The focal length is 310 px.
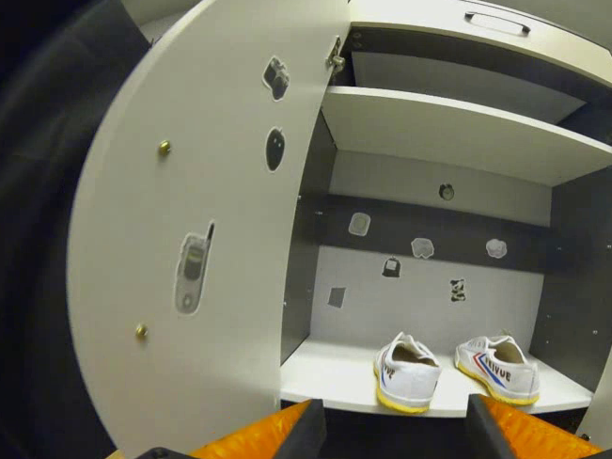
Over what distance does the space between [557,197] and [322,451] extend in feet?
2.442

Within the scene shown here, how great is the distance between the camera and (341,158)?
2.052 ft

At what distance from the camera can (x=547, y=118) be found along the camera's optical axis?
450 mm

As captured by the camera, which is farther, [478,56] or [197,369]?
[478,56]

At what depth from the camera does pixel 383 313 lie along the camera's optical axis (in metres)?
0.576

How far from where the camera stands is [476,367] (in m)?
0.354

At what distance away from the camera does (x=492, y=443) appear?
0.068 metres

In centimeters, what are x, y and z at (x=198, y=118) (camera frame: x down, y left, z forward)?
(-7.0, 6.3, 15.0)

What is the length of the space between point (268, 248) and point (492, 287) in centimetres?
49.2

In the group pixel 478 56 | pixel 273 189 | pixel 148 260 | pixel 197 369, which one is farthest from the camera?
pixel 478 56

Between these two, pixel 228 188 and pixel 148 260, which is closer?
pixel 148 260

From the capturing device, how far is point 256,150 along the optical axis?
0.747ft

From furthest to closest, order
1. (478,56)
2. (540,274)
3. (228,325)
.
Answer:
(540,274) → (478,56) → (228,325)

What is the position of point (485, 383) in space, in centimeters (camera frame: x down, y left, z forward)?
(25.1, -24.5, 31.9)

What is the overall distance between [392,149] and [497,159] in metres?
0.207

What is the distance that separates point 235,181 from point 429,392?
30.6 centimetres

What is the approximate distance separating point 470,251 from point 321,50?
501 mm

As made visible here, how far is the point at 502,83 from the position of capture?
0.413 metres

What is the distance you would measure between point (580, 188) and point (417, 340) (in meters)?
0.489

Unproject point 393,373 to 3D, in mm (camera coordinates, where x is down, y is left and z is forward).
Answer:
(185, -91, 292)

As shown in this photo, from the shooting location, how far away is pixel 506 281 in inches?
20.24

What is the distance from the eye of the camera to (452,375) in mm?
388

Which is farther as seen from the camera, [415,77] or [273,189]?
[415,77]
